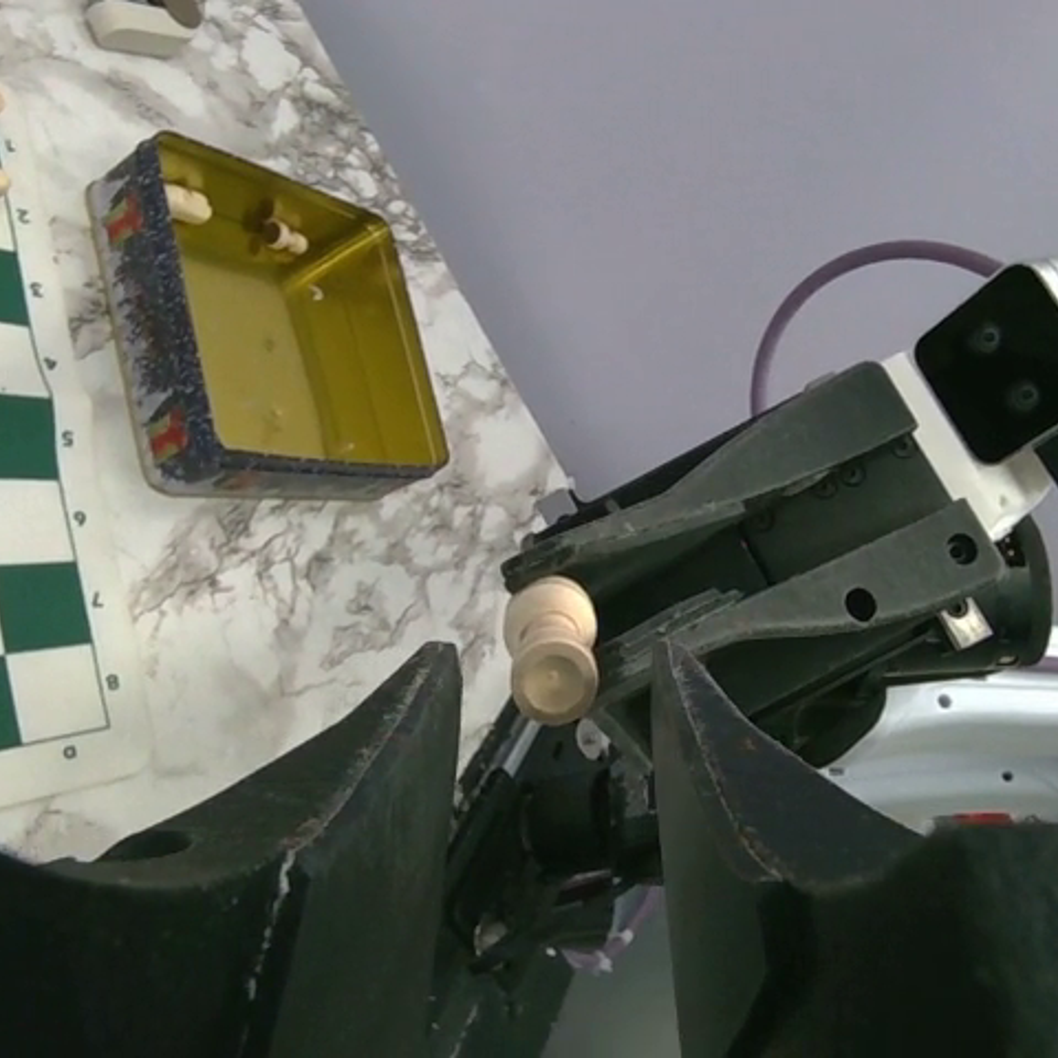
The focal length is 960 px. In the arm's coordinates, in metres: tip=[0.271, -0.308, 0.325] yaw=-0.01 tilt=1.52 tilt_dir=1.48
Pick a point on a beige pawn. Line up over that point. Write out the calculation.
Beige pawn: pixel (547, 611)
Spot straight below the gripper: (553, 661)
Gap right in the picture: about 0.005 m
Gap up in the picture: about 0.013 m
Picture right, in the arm's axes = (cos(yaw), sin(yaw)) = (cos(-0.01), sin(-0.01)) = (1.000, -0.010)
Picture up, in the arm's axes = (-sin(yaw), cos(yaw)) = (0.010, 1.000)
Move = gap right * picture right + gap up * picture up = 0.005 * (1.000, -0.010) + 0.013 * (0.010, 1.000) = (0.005, 0.013) m
Target = tip + move = (0.271, -0.308) + (0.005, 0.013) = (0.276, -0.295) m
Length of the move = sqrt(0.005^2 + 0.013^2) = 0.014 m
Lined up before moving (within 0.02 m)? 0.014 < 0.02, so yes
